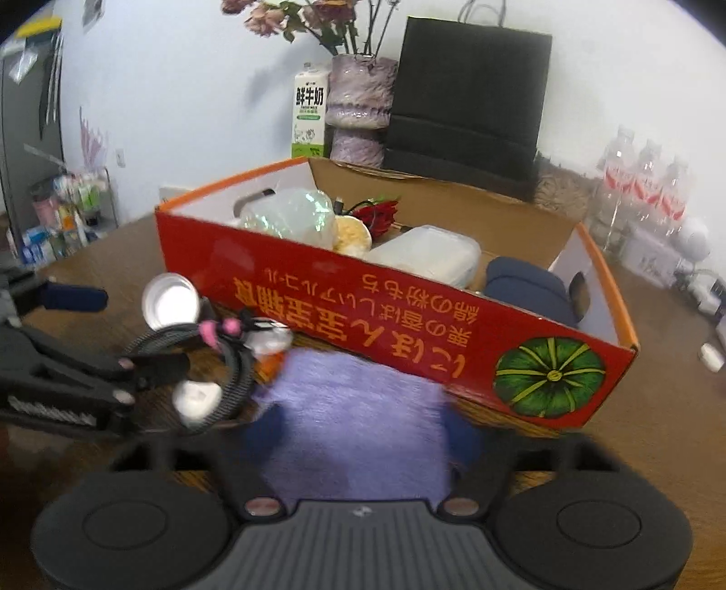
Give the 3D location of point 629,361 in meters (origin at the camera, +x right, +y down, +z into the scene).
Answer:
(0.130, 0.017, 0.128)

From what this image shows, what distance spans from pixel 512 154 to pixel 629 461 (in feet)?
1.510

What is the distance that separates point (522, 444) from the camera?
7.9 centimetres

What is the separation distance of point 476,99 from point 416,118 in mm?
109

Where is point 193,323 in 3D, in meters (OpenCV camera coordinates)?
(-0.108, -0.003, 0.196)

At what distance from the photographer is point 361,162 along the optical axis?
1.908 ft

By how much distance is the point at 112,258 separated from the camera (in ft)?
0.985

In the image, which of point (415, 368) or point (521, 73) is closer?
point (415, 368)

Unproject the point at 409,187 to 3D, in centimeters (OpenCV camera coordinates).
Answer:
(5.0, -15.5, 34.9)

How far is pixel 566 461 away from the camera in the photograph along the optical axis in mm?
69

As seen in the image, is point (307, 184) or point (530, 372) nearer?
point (530, 372)

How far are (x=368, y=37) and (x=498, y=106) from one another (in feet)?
0.823

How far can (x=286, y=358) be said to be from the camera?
0.190m

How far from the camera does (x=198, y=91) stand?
2.485ft

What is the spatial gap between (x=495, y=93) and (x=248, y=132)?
660 millimetres

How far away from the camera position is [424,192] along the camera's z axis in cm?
34.5

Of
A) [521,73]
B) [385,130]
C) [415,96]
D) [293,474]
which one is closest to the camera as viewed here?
[293,474]

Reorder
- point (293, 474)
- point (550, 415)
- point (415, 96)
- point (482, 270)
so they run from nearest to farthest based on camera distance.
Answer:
point (293, 474) < point (550, 415) < point (482, 270) < point (415, 96)

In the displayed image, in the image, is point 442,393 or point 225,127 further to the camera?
point 225,127

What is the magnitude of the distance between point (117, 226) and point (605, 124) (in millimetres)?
2017

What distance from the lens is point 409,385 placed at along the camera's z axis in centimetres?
17.5

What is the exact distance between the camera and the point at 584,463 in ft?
0.231

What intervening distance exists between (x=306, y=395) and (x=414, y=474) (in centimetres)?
6.2
